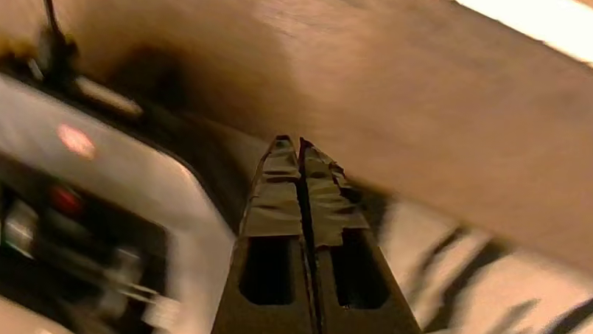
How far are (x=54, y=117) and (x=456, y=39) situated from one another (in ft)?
1.591

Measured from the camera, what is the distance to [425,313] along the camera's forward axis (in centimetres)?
83.0

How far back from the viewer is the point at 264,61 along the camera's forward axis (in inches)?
26.32

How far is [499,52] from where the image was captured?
24.34 inches

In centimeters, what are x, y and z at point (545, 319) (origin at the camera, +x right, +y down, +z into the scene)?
(40.2, 24.8, 79.7)

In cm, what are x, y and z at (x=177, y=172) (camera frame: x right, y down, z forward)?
(-12.3, 0.6, 48.2)

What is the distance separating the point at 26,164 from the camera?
0.504 meters

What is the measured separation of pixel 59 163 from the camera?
49.8 centimetres

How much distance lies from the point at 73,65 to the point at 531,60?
0.547 m

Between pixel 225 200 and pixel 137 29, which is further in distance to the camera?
pixel 137 29

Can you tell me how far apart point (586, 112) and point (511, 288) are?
11.83 inches

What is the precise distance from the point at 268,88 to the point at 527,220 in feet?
1.389

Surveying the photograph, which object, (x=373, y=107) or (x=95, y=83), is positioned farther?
(x=373, y=107)

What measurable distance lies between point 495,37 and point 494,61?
31 millimetres

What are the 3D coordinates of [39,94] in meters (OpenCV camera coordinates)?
(-0.267, -0.075, 0.472)

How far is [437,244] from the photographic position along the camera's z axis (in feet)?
2.510

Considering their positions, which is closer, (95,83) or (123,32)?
(95,83)

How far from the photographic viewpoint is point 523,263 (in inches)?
29.81

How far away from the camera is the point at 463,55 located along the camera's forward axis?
62.7 cm

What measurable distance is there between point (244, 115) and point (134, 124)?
0.243 metres

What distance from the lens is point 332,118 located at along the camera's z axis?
696 millimetres
